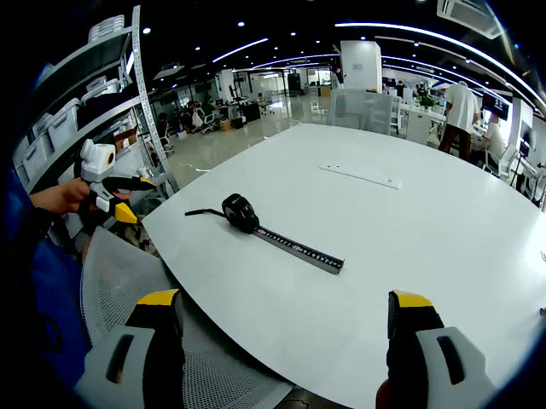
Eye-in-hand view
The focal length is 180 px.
Input: Which sits further from the lens, the spot at pixel column 205, row 112 or the spot at pixel column 351, row 279?
Output: spot at pixel column 205, row 112
Input: Depth estimate for the spot at pixel column 434, row 232, please. I need it in feet. Digits only.
Output: 1.1
Input: How far away from the viewer does the spot at pixel column 191, row 118 sit in feet? Digits only.
Output: 14.8
